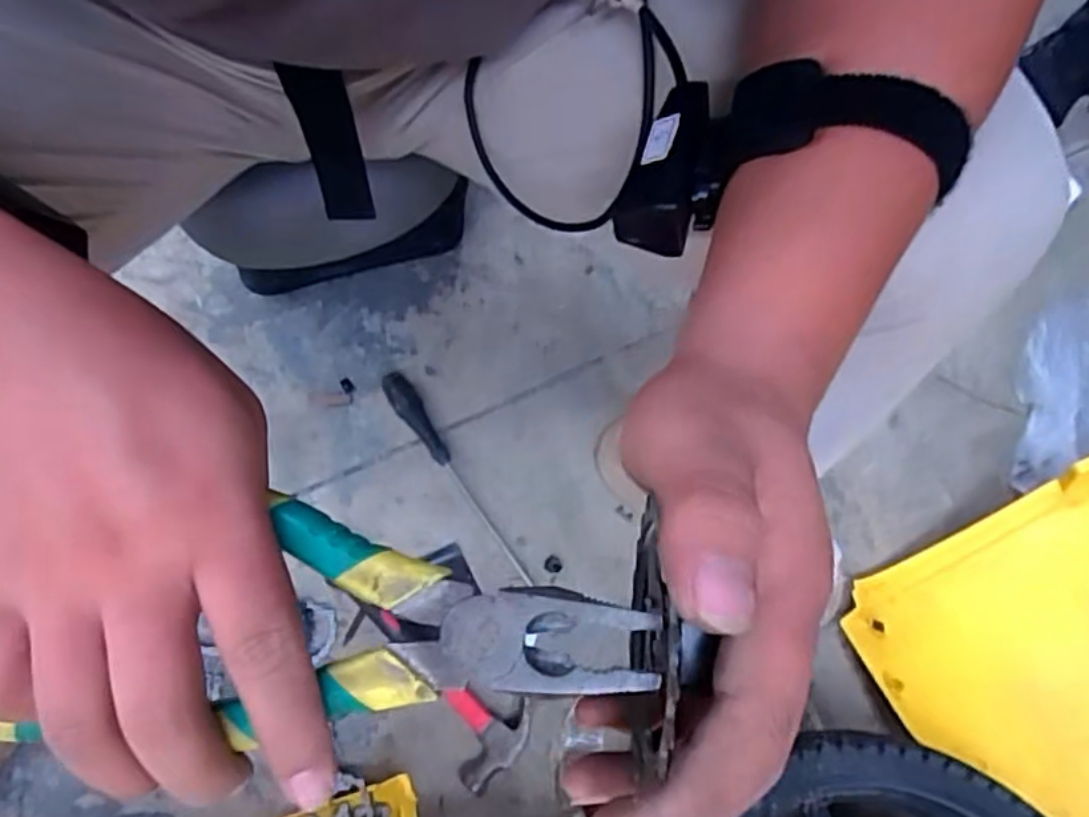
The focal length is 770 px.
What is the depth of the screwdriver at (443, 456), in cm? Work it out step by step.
Edge pixels: (391, 370), (519, 580)
Real size parallel to the image plane ≈ 25.6 cm
Size in pixels = √((519 − 391)² + (580 − 370)²) = 246 px
Distance from the camera = focal length × real size / size in pixels = 770 × 25.6 / 246 = 80.1 cm
